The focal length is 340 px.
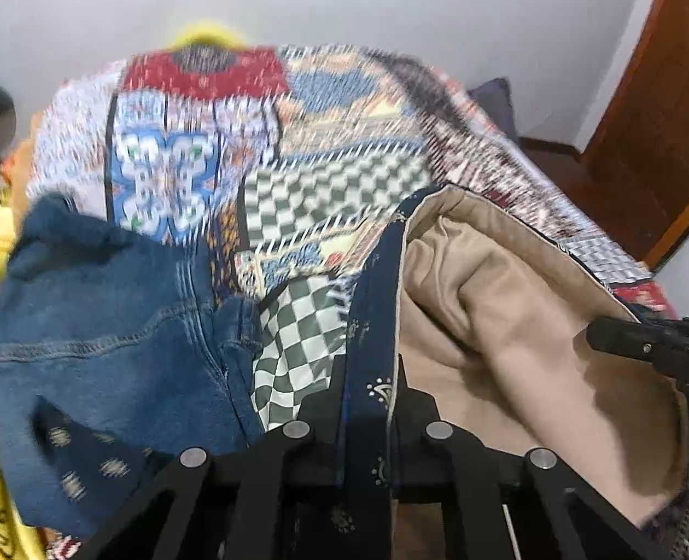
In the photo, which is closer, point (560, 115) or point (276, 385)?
point (276, 385)

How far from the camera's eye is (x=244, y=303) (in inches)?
9.29

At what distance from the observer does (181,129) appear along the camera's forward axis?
1.042ft

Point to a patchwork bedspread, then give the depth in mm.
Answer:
(314, 169), 311 mm

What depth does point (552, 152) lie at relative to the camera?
64.75 inches

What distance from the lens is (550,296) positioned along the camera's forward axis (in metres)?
0.14

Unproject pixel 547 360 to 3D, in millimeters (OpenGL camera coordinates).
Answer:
(95, -38, -134)

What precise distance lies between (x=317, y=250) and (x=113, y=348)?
0.612ft

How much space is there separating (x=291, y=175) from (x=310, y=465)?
28.3 centimetres

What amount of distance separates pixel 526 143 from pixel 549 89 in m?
0.36

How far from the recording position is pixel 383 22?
95.0 cm

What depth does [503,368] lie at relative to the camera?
0.13m

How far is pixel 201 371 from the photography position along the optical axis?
0.20 meters

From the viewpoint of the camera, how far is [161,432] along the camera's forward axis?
0.17 metres

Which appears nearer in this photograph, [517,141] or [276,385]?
[276,385]

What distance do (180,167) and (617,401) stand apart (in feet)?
1.39

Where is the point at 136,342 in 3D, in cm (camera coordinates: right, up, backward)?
(-16.6, -4.9, -22.6)

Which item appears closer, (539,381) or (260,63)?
(539,381)
